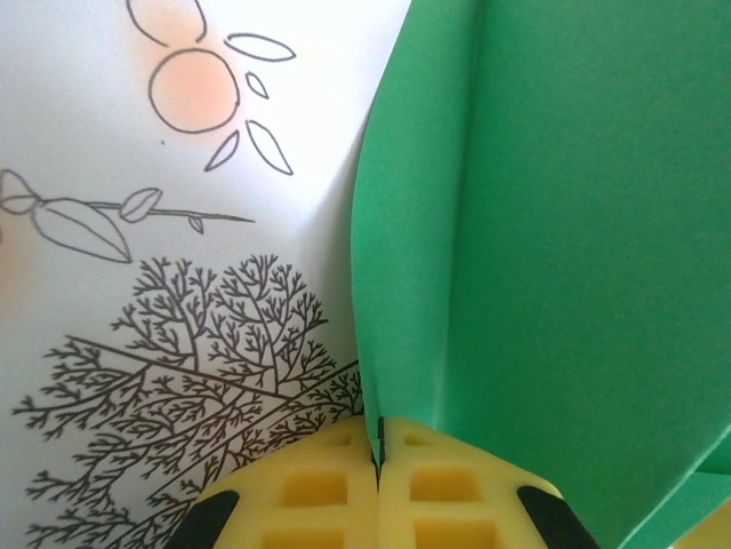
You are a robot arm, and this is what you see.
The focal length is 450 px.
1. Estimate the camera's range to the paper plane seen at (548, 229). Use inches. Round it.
4 inches
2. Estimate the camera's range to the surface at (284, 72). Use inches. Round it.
3 inches
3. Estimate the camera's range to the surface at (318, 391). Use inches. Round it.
3 inches
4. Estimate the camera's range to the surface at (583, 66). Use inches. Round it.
3 inches
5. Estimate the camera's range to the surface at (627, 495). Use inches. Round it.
4 inches
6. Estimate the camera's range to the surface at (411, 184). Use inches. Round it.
4 inches
